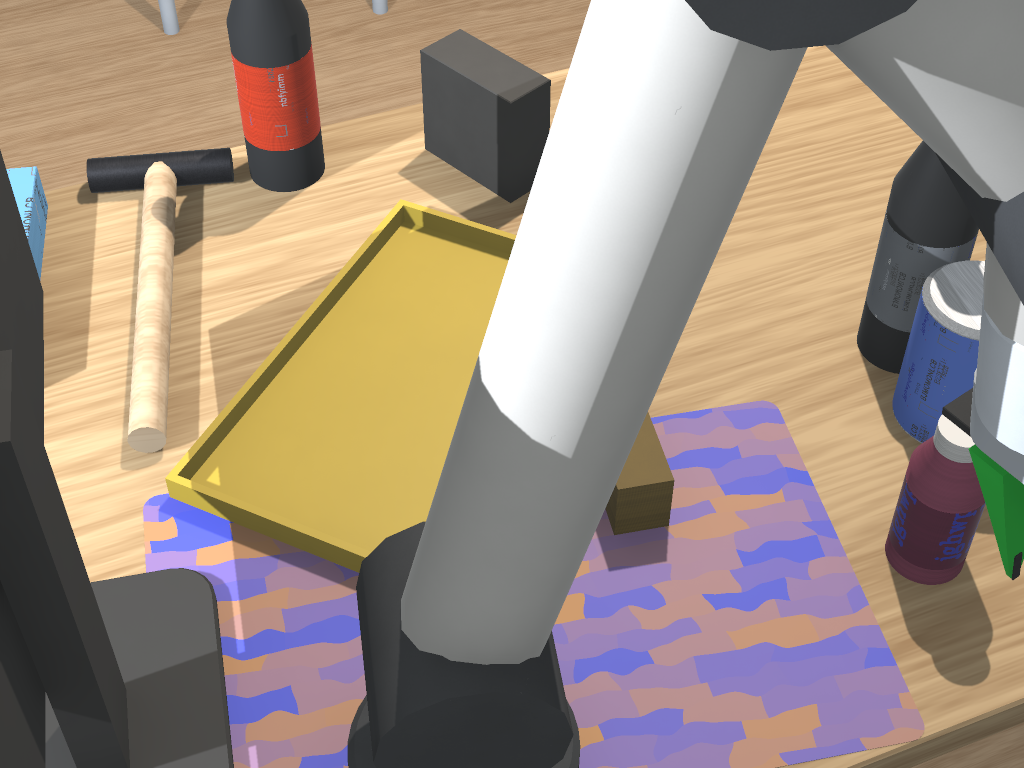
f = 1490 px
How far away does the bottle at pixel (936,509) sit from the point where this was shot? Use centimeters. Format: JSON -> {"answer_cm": 85.9}
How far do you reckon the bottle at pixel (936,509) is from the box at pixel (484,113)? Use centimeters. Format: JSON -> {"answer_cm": 46.7}
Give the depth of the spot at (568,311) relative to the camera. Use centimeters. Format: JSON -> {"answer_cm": 53.8}
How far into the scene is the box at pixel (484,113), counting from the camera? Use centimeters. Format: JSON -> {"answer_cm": 112.4}
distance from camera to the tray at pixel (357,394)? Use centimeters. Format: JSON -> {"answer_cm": 101.3}
